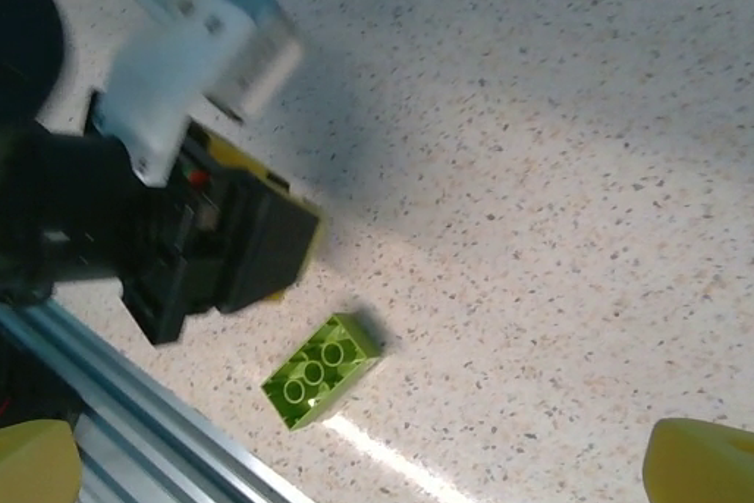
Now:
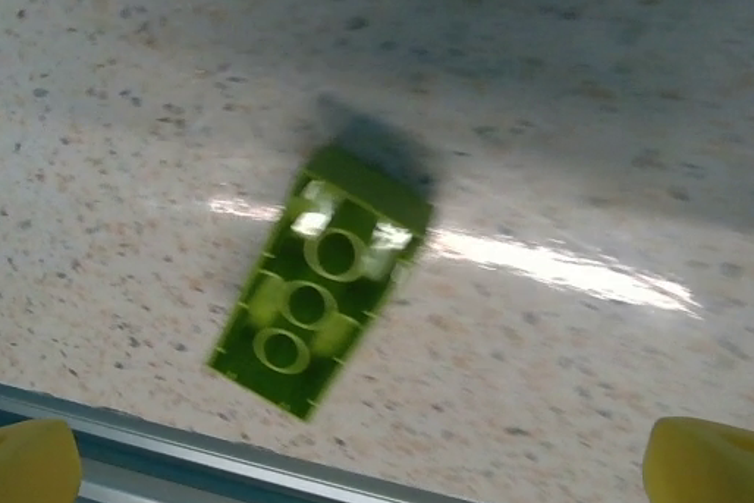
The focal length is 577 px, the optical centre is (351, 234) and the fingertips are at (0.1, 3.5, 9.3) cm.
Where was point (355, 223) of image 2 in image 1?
[346, 346]
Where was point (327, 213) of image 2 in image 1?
[337, 337]
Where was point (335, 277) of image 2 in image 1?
[329, 364]
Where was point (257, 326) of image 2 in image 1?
[289, 376]
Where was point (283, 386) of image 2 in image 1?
[288, 411]
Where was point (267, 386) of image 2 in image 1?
[281, 408]
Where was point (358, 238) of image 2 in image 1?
[344, 352]
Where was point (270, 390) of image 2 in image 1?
[282, 410]
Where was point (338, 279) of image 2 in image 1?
[330, 365]
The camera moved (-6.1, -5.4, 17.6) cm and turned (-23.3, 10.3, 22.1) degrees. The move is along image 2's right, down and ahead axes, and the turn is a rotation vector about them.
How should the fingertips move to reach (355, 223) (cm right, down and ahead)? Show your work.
In image 1: (346, 346)
Lens distortion: small
Corrected for the turn = (346, 346) rotated by (23.3, -10.3, -22.1) degrees = (240, 127)
Shift in x = 240 - 355 = -115 px
Pixels from centre = 240 - 351 = -111 px
Depth = (focal length × move right - pixels from centre × move ahead) / shift = (577 × (-6.1) - (-111) × 17.6) / (-115) = (-3519.7 - (-1953.6)) / (-115) = -1566.1 / (-115) = 13.6 cm
Right of the camera = (x - centre x) × depth / focal length = (355 - 351) × 13.6 / 577 = 0.1 cm
Down from the camera = (y - centre y) × depth / focal length = (223 - 234) × 13.6 / 577 = -0.3 cm
From the fingertips = (right, down, depth) - fingertips = (0.1, -0.3, 13.6) - (0.1, 3.5, 9.3) = (0.0, -3.8, 4.3) cm
Between the fingers? no
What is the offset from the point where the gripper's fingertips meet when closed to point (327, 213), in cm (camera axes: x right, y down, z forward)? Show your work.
In image 1: (337, 337)
Lens distortion: small
Corrected for the turn = (337, 337) rotated by (23.3, -10.3, -22.1) degrees = (227, 122)
Shift in x = 227 - 327 = -100 px
Pixels from centre = 227 - 351 = -124 px
Depth = (focal length × move right - pixels from centre × move ahead) / shift = (577 × (-6.1) - (-124) × 17.6) / (-100) = (-3519.7 - (-2182.4)) / (-100) = -1337.3 / (-100) = 13.4 cm
Right of the camera = (x - centre x) × depth / focal length = (327 - 351) × 13.4 / 577 = -0.6 cm
Down from the camera = (y - centre y) × depth / focal length = (213 - 234) × 13.4 / 577 = -0.5 cm
From the fingertips = (right, down, depth) - fingertips = (-0.6, -0.5, 13.4) - (0.1, 3.5, 9.3) = (-0.7, -4.0, 4.1) cm
Between the fingers? no
